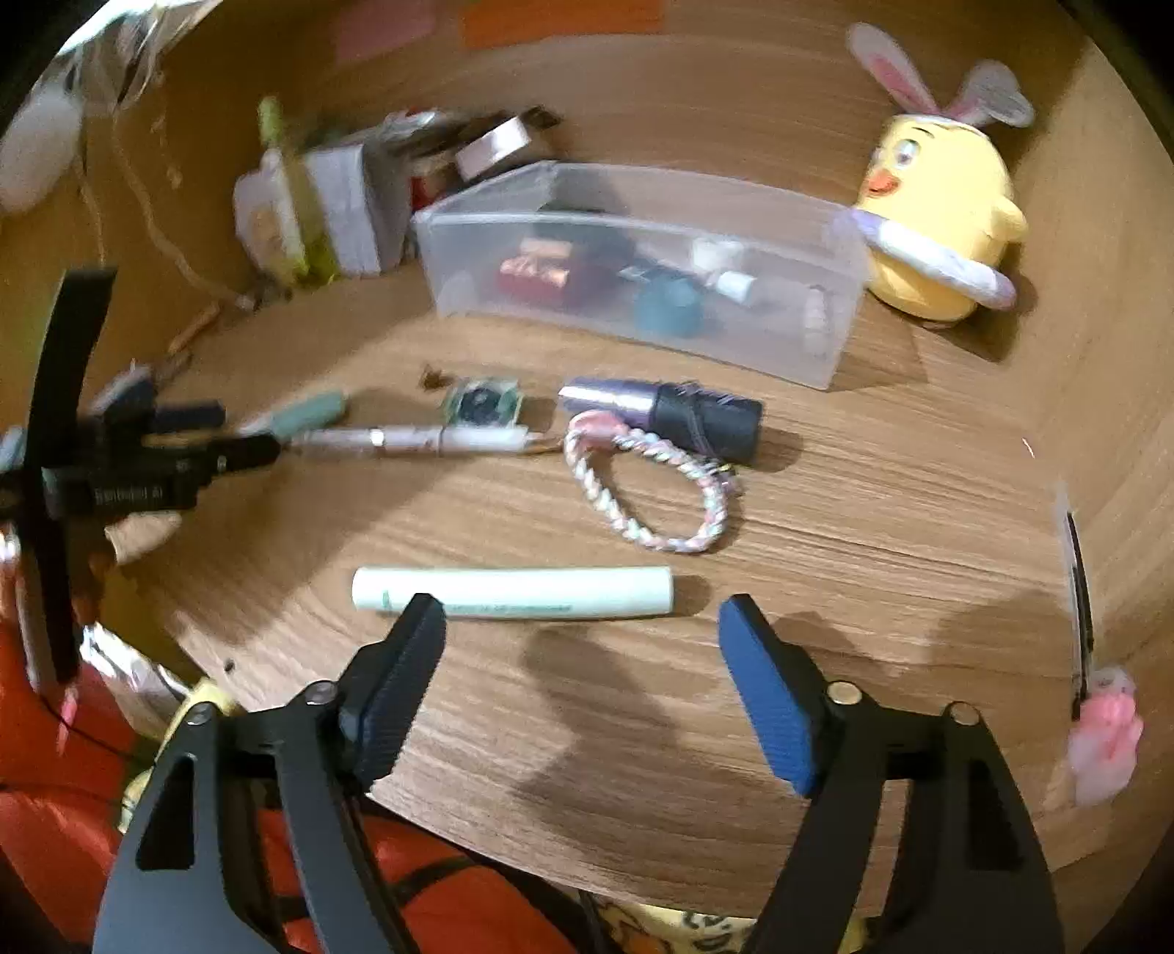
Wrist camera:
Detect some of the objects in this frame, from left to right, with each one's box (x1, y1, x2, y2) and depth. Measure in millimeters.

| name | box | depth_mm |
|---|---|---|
| white pen | [288, 426, 547, 455] | 197 |
| white tube | [352, 567, 673, 619] | 137 |
| clear plastic box | [415, 161, 869, 388] | 187 |
| black and purple tube | [559, 377, 763, 464] | 171 |
| braided bracelet | [563, 410, 728, 553] | 186 |

